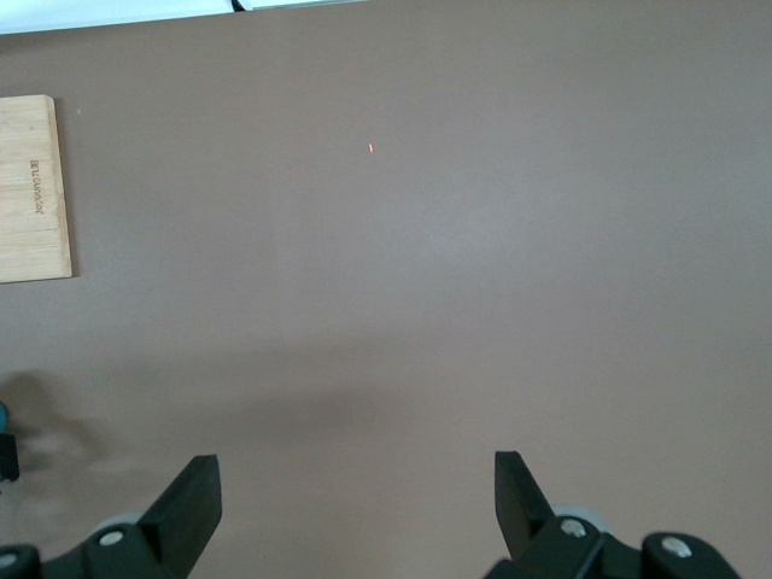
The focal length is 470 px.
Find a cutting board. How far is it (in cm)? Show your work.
Pixel: (33, 216)
Edges: (21, 96), (36, 279)
Size in pixels = √((36 − 21)² + (279 − 96)²) = 184 px
Actual size ≈ 23.7 cm
Distance = focal length × actual size / size in pixels = 470 × 23.7 / 184 = 60.5 cm
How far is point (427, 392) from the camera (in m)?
0.62
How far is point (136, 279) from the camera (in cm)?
62.1
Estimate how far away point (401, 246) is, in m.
0.61
